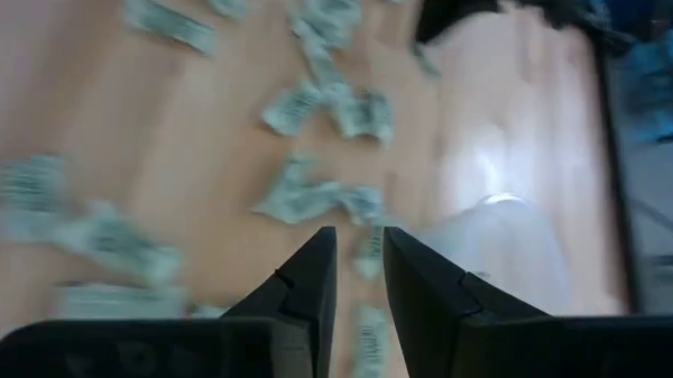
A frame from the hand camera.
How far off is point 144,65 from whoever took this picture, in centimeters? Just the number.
23.2
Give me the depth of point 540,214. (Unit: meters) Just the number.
0.425
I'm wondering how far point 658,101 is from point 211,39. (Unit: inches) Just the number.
156.8
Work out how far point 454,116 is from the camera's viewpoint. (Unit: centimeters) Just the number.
38.7
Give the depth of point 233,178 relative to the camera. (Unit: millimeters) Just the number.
246
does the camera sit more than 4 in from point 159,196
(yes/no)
Yes
